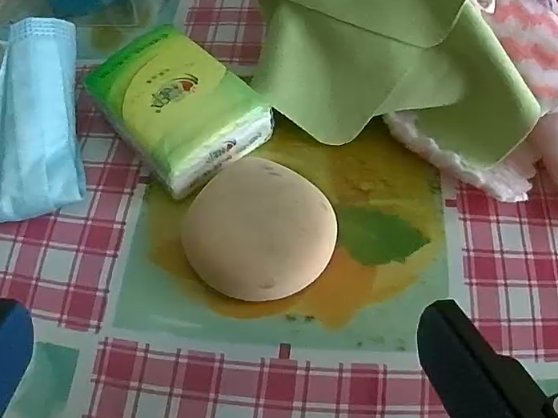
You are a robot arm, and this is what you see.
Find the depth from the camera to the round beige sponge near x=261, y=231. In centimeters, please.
The round beige sponge near x=261, y=231 sits about 15.6 cm away.
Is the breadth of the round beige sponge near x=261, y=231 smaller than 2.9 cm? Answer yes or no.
no
